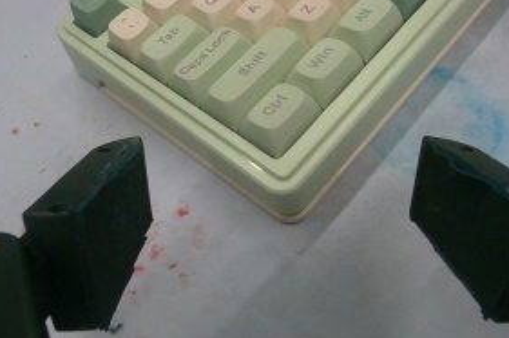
The segment joining the Ctrl key near 283,114 and the keyboard near 267,64 has a length of 0.9 inches.
The real width of the Ctrl key near 283,114 is roughly 0.9 inches.
Looking through the camera, the Ctrl key near 283,114 is about 4.8 inches away.
The keyboard is at a depth of 5.2 inches.
